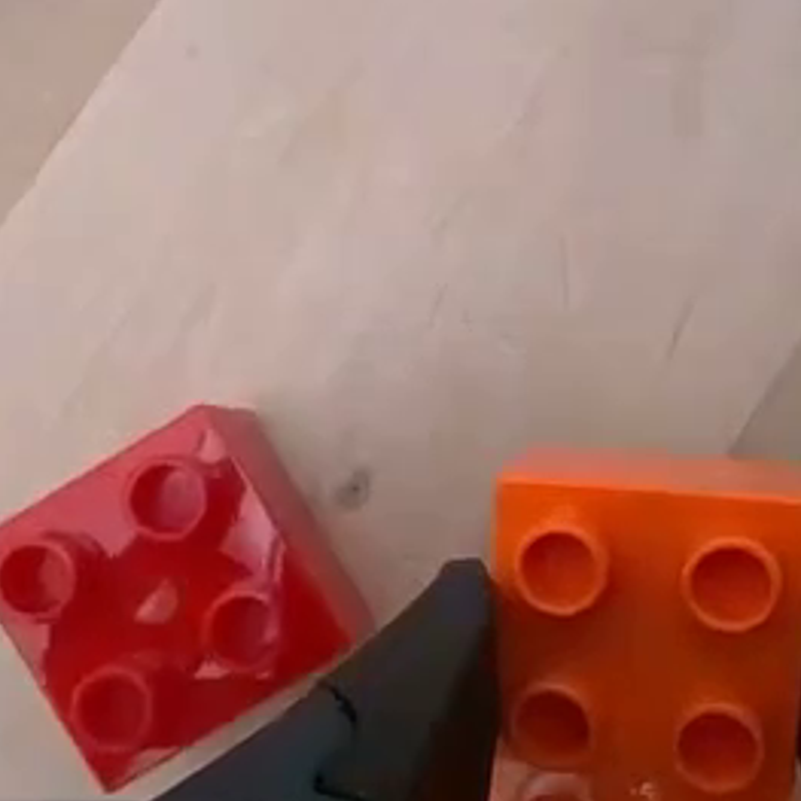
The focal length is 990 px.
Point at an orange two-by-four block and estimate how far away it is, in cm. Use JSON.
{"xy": [653, 546], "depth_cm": 9.5}
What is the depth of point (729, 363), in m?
0.13
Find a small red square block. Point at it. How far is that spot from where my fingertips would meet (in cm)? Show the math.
Where the fingertips would meet: pixel (626, 624), depth ≈ 11.0 cm
Small red square block: pixel (172, 595), depth ≈ 10.5 cm
Forward = object depth - fingertip depth = 10.5 - 11.0 = -0.5 cm
Right of the fingertips ≈ -4.9 cm
Down from the fingertips ≈ -0.4 cm
Straight-line distance = √(forward² + right² + down²) = √((-0.5)² + (-4.9)² + (-0.4)²) = 4.9 cm
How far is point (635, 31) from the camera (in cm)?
12.9
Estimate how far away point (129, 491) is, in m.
0.10
